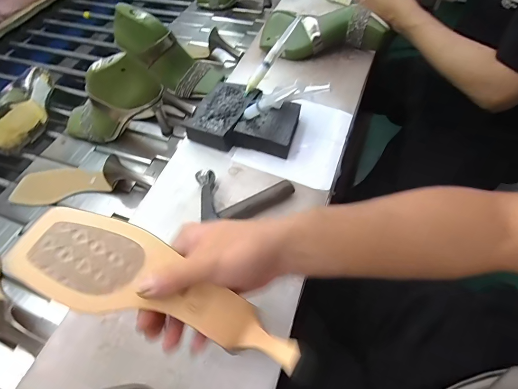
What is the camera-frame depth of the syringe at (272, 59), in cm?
52.3
